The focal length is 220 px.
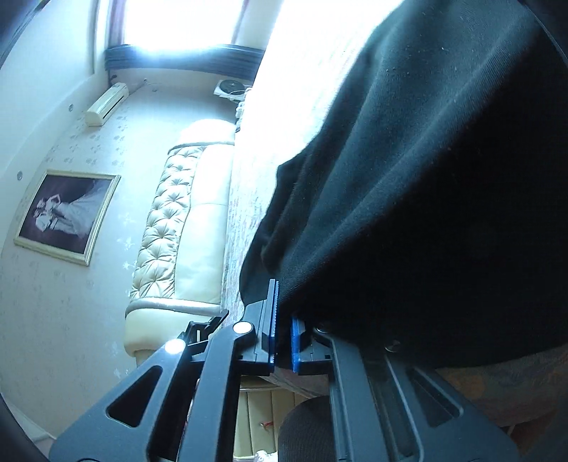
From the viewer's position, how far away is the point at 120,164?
1659 millimetres

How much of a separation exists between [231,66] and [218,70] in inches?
8.22

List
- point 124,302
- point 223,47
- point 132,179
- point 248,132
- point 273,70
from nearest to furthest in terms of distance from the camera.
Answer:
1. point 273,70
2. point 248,132
3. point 124,302
4. point 132,179
5. point 223,47

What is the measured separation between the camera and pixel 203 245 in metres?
1.247

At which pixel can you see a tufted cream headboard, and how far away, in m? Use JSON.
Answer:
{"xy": [178, 220], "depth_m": 1.333}

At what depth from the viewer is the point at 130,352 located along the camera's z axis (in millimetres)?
951

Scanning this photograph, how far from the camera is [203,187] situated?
1435 mm

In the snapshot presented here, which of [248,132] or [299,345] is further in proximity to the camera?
[248,132]

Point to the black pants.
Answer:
(426, 195)

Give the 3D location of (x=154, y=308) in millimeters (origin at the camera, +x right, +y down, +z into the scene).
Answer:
(-742, 447, 1026)

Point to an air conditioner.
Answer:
(107, 103)

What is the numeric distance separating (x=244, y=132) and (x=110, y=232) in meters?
1.348

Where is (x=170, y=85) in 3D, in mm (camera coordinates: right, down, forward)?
(-1769, -2246, 2486)

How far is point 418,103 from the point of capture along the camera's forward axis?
71 mm

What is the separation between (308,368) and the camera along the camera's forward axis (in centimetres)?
6.8

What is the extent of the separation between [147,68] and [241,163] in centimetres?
304.3

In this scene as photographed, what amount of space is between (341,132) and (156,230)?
1476 millimetres

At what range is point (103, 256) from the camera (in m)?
1.278

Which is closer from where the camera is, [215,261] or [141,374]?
[141,374]

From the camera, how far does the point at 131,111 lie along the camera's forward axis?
80.08 inches
